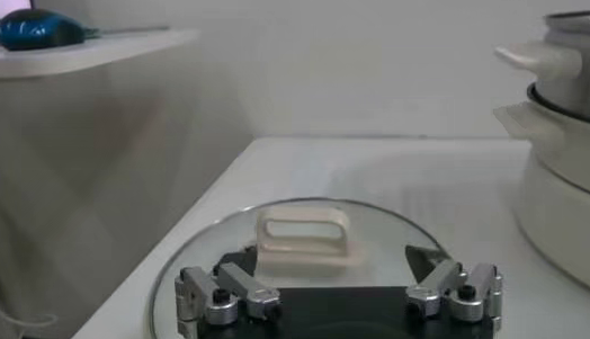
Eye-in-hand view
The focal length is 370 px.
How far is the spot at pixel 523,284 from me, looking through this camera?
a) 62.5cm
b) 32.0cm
b
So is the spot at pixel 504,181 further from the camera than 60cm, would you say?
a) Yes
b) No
b
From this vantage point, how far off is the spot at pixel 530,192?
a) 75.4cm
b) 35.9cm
b
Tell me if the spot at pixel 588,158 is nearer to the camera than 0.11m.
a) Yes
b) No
b
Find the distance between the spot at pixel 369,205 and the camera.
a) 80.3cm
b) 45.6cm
b
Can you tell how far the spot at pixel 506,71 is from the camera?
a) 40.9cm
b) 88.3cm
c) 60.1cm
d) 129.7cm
c
